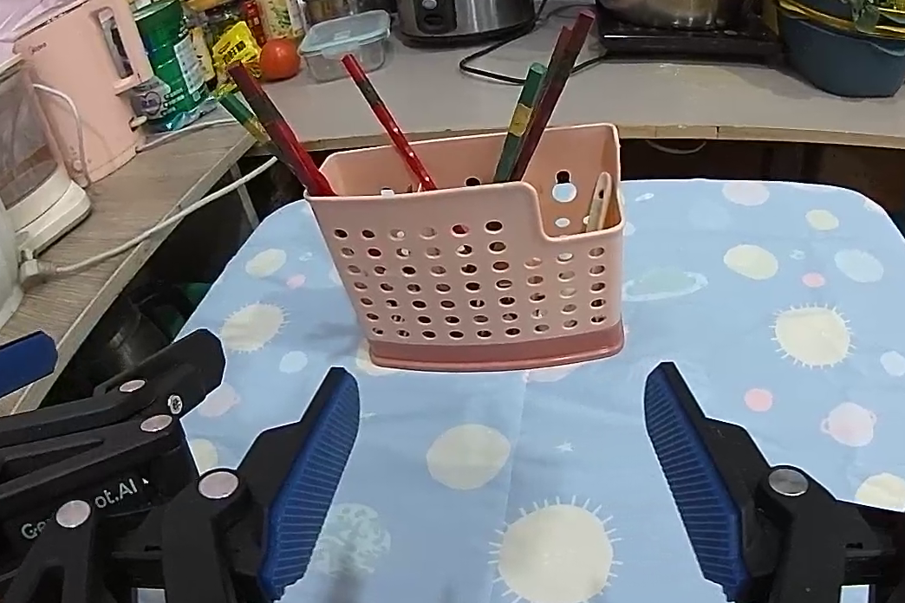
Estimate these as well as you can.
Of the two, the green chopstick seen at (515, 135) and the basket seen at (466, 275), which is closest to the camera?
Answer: the green chopstick
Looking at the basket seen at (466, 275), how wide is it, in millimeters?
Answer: about 178 mm
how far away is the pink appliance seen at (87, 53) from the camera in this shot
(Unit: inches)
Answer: about 20.5 in
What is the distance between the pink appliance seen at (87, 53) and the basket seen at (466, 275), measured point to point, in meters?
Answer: about 0.626 m
